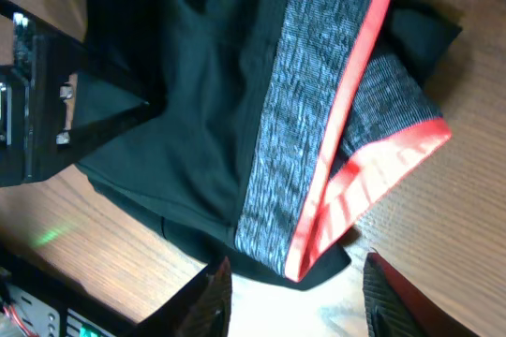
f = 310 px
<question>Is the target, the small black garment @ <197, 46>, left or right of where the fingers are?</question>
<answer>It's left for the small black garment.</answer>
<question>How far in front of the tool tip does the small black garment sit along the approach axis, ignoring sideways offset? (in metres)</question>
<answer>0.123 m more.</answer>
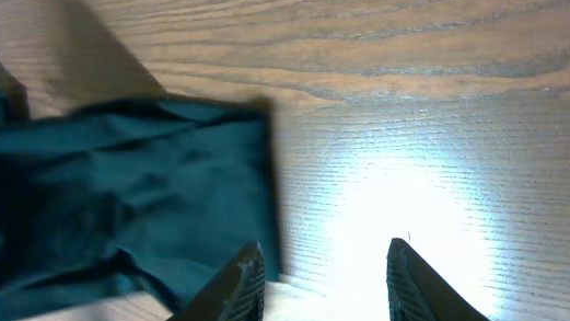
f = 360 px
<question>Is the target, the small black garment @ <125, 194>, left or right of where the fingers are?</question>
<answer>It's left for the small black garment.</answer>
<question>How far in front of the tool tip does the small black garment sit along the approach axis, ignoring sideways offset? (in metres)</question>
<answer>0.257 m more.</answer>
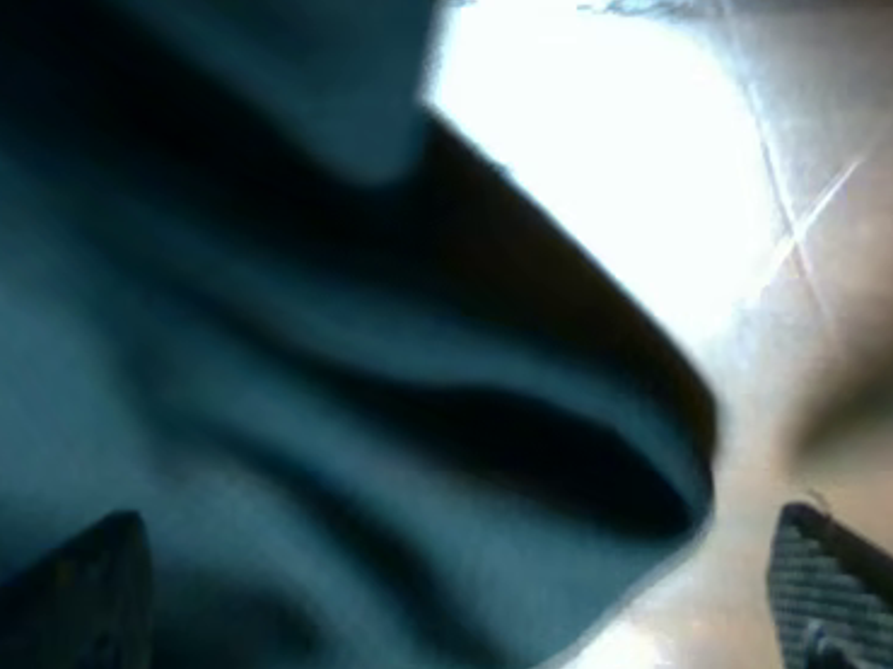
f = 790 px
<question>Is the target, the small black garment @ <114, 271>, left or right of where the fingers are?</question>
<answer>It's left for the small black garment @ <114, 271>.</answer>
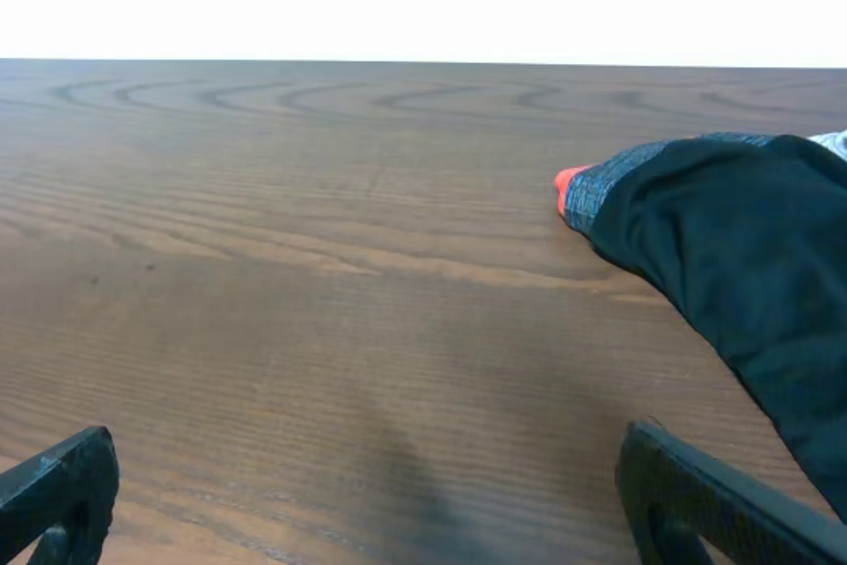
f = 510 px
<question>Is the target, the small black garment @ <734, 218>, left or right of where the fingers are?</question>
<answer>It's right for the small black garment @ <734, 218>.</answer>
